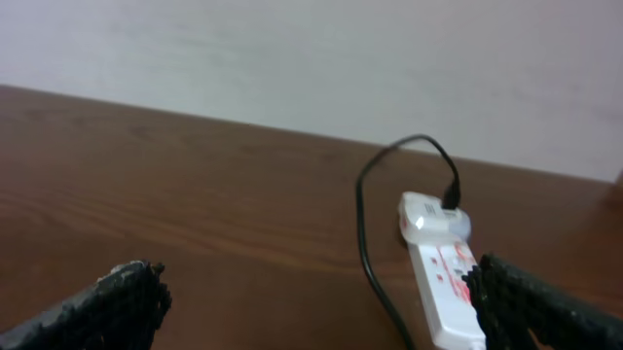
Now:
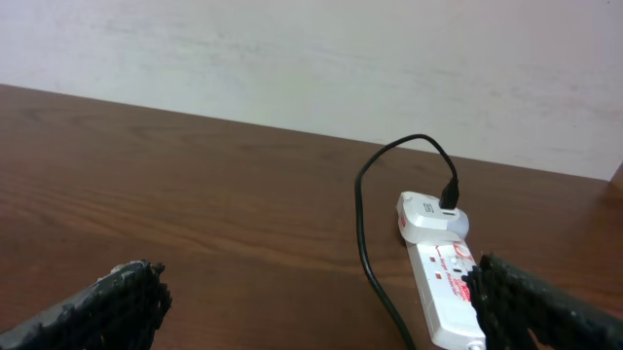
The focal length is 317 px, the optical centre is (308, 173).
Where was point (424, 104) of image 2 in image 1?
[426, 105]
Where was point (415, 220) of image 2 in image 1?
[416, 221]
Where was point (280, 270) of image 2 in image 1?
[281, 271]
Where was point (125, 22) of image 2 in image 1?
[126, 23]
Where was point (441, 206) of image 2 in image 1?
[442, 207]
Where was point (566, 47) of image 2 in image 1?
[568, 47]
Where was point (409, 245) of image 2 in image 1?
[410, 246]
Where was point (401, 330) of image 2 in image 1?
[402, 331]
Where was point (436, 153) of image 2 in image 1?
[437, 153]
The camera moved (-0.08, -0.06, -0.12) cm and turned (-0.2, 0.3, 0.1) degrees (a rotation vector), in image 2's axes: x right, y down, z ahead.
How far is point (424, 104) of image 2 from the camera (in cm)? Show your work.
Same point in image 1: (426, 105)
Lens distortion: small
Corrected for the turn = (426, 105) rotated by (0.2, -0.3, -0.1) degrees = (424, 104)
Disparity in x = 424 − 424 = 0 px, too small to triangulate
Depth ≈ 58.2 cm
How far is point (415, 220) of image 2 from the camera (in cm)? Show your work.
Same point in image 1: (416, 221)
Lens distortion: small
Corrected for the turn = (416, 221) rotated by (0.2, -0.3, -0.1) degrees = (414, 220)
Disparity in x = 414 − 415 = -1 px, too small to triangulate
Depth ≈ 33.0 cm
